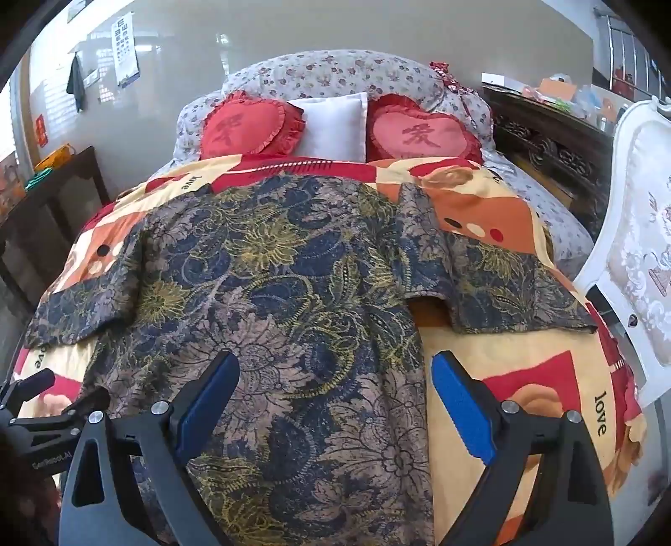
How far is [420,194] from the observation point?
0.304 m

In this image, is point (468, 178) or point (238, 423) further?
point (468, 178)

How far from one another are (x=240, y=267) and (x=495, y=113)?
1371mm

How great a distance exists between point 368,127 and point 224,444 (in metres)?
0.948

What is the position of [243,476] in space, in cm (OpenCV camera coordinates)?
(-7.2, 15.2, 15.0)

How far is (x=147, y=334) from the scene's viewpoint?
25.2 centimetres

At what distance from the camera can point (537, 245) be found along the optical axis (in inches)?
16.03

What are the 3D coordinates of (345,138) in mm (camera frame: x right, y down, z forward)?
(31, -465, 751)

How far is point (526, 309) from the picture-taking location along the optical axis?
28.0cm

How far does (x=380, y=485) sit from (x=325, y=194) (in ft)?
1.177

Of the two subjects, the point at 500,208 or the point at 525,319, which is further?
the point at 500,208

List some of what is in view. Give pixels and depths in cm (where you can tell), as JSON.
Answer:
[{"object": "dark carved cabinet", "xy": [554, 147]}, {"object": "white pillow", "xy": [331, 122], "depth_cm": 73.0}, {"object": "white chair", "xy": [642, 235]}]

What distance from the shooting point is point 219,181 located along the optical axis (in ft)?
1.483

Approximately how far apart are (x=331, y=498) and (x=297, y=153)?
2.645ft

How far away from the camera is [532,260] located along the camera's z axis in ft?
1.002

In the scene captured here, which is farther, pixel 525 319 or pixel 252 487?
pixel 525 319

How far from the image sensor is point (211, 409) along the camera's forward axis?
77 millimetres

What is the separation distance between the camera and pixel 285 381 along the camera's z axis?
221 millimetres
